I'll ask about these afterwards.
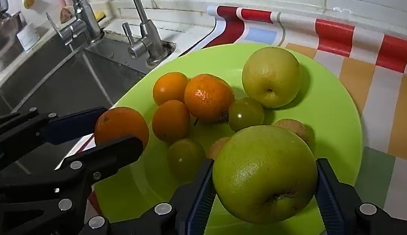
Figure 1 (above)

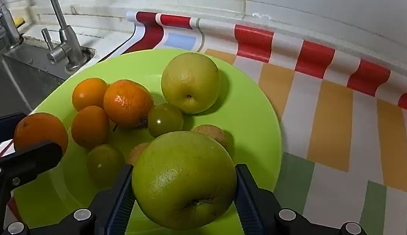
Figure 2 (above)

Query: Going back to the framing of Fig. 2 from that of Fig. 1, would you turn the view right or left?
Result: right
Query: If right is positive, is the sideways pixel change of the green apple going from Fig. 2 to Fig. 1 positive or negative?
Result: positive
